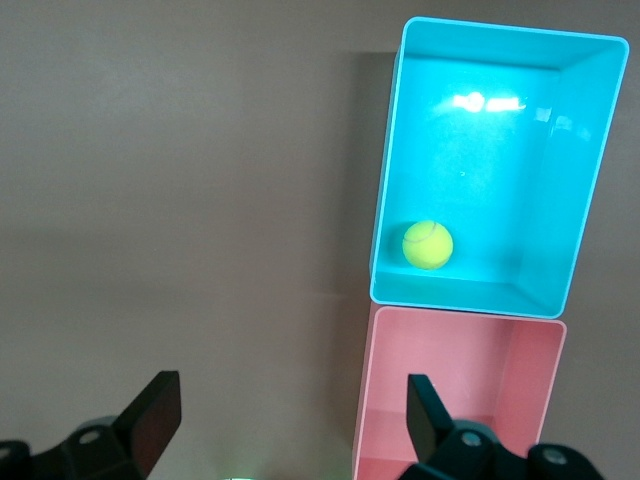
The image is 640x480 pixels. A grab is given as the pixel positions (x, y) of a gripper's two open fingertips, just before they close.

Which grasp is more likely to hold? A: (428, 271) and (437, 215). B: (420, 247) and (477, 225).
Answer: A

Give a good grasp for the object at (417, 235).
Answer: [[394, 248], [456, 240]]

